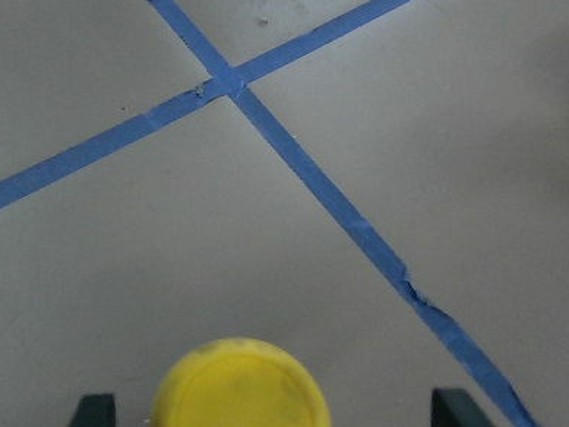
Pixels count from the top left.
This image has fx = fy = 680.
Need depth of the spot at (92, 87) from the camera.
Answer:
27.0 cm
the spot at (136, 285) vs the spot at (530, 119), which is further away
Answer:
the spot at (530, 119)
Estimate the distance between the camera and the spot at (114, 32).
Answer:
28.5 cm
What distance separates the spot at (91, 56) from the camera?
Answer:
27.7 cm
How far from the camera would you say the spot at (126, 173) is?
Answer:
25.4 cm
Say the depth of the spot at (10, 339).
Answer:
21.9 cm
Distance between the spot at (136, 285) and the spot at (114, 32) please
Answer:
11.7 cm
